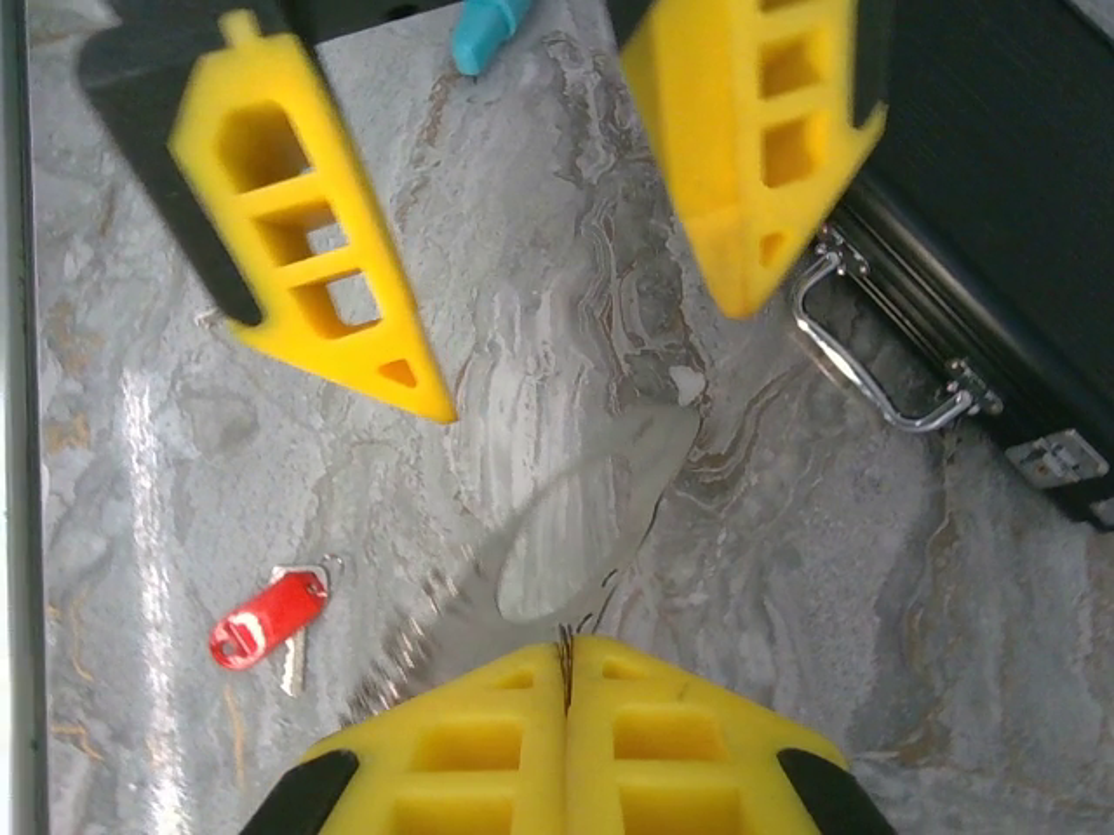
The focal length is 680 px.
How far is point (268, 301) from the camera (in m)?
0.099
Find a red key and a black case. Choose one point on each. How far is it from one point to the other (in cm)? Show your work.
Red key: at (291, 601), depth: about 27.8 cm
Black case: at (977, 213), depth: about 32.3 cm
Difference across the image: about 35.6 cm
Depth difference = 32.3 - 27.8 = 4.5 cm
Straight-line distance = sqrt(difference across the image^2 + depth difference^2) = sqrt(35.6^2 + 4.5^2) = 35.9 cm
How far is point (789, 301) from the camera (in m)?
0.368
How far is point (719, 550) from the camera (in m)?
0.321
